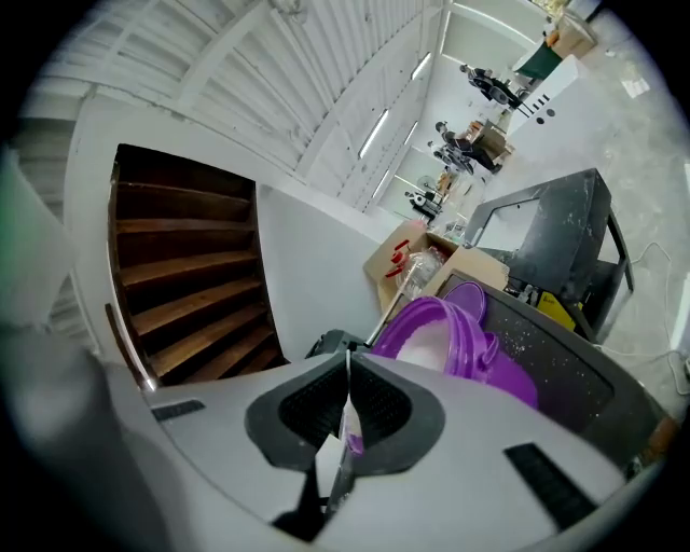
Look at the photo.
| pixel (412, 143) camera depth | 438.1 centimetres |
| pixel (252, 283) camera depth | 150.2 centimetres |
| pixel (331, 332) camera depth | 132.3 centimetres |
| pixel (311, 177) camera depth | 220.8 centimetres |
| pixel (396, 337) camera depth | 20.6 centimetres |
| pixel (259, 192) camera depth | 149.3 centimetres |
